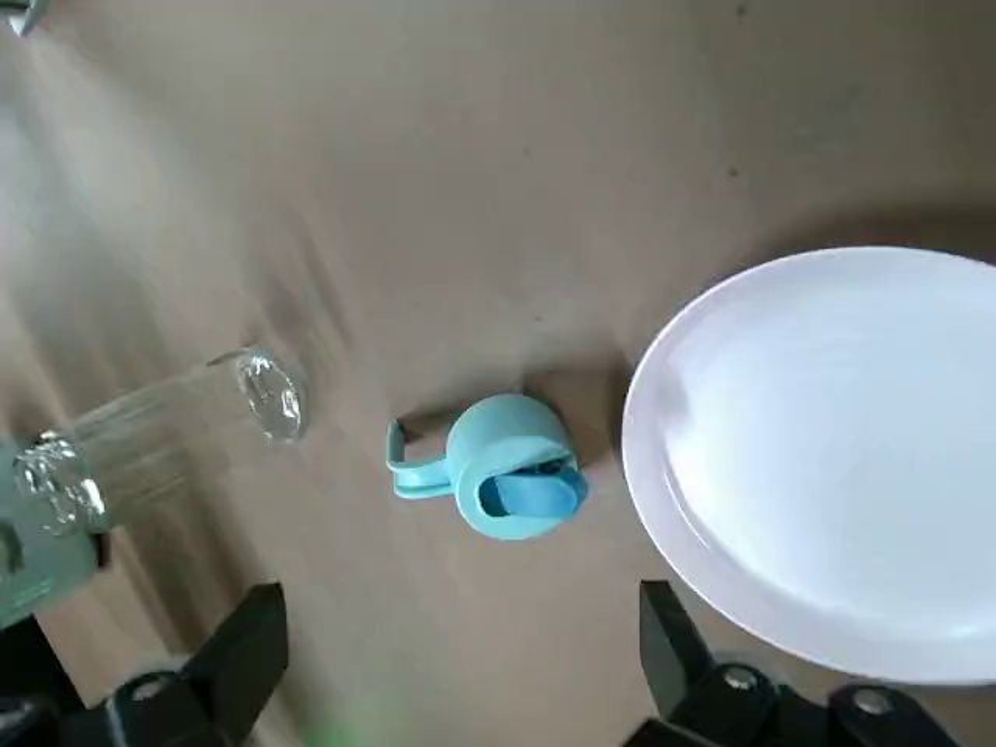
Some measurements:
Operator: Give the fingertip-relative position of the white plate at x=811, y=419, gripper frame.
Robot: right 5.3 in, then up 1.1 in, then forward 3.6 in
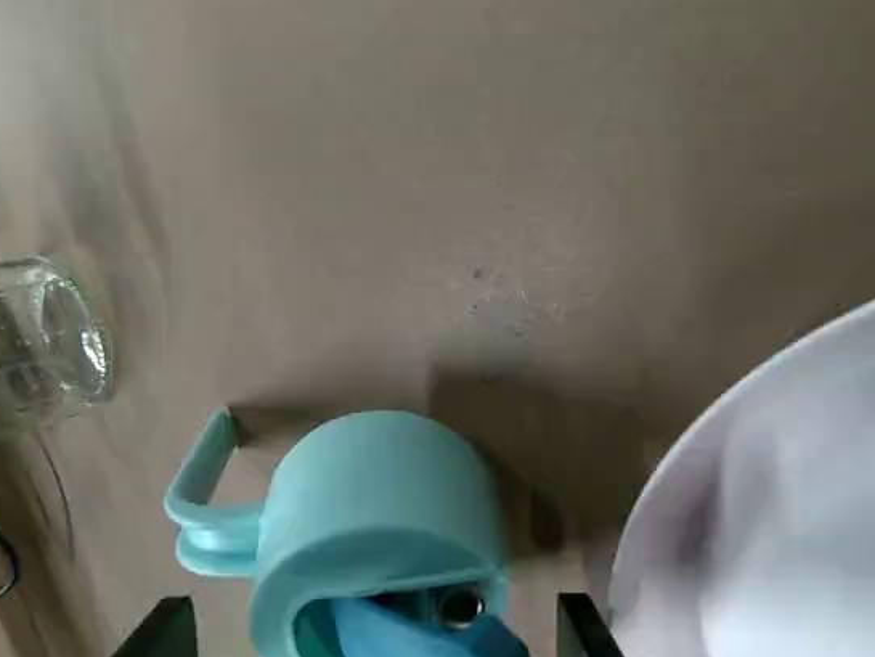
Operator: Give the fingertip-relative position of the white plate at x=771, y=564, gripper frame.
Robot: right 3.2 in, then up 0.8 in, then back 1.0 in
